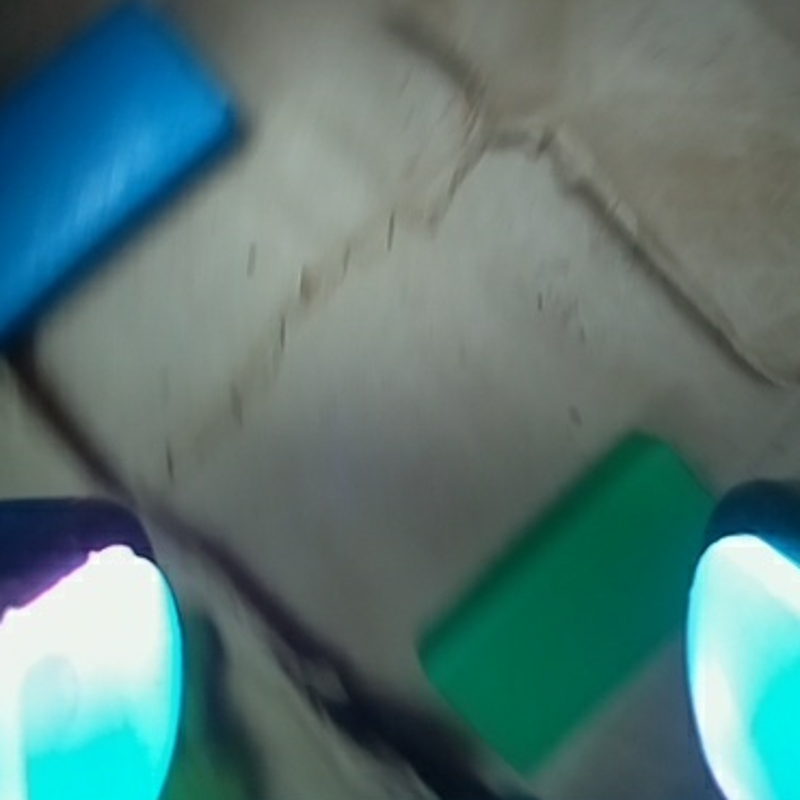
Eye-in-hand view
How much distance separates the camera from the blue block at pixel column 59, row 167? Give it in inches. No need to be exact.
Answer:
I'd say 5 inches.
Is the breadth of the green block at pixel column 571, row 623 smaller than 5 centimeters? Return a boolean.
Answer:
true
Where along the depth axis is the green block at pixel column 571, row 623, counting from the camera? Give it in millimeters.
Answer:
It's about 134 millimeters away.
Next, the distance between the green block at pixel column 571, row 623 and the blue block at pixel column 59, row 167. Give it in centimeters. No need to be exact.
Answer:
It comes to 13 centimeters.
